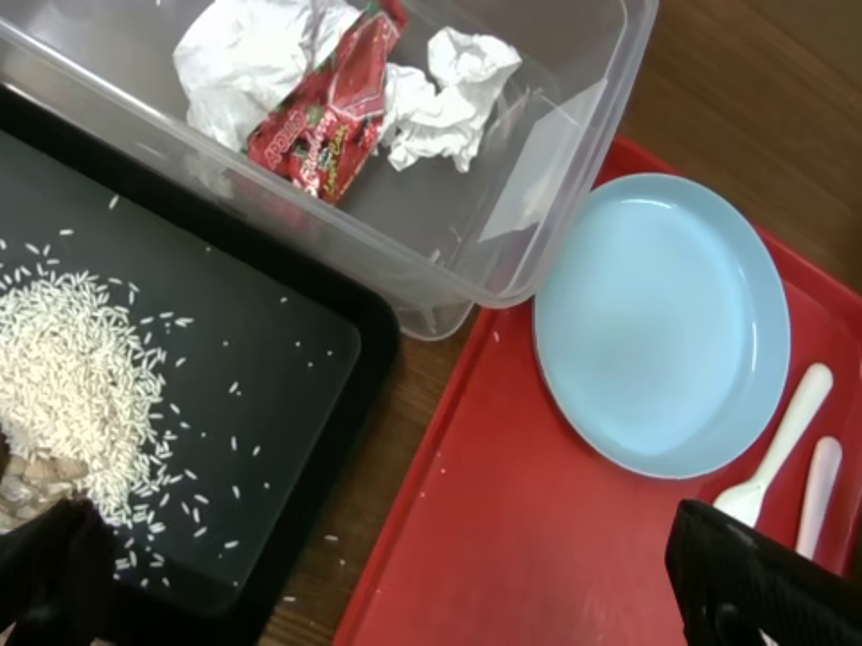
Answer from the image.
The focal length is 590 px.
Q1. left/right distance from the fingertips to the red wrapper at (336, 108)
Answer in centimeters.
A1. 2.8 cm left

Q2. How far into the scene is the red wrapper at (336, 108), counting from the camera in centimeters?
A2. 30.2 cm

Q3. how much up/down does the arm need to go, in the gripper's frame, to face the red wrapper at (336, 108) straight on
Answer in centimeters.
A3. 4.0 cm up

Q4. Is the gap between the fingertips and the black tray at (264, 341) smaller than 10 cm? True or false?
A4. false

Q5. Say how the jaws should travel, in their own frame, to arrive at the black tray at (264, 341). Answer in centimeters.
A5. 6.5 cm left, 7.0 cm down, 19.8 cm forward

